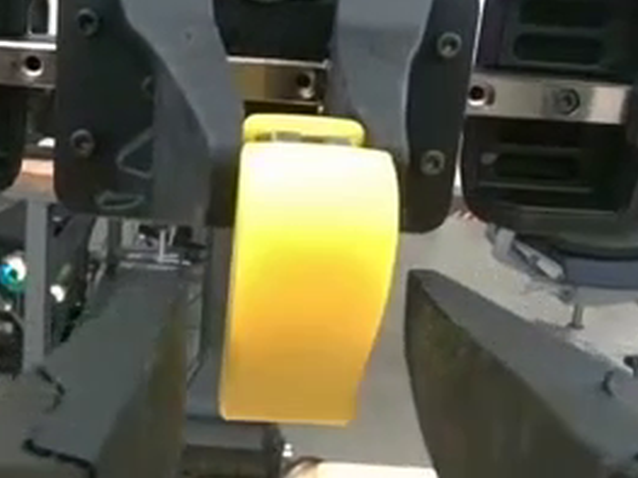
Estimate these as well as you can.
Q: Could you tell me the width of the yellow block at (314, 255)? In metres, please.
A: 0.018 m
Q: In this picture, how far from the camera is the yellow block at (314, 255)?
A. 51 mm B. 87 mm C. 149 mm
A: B.
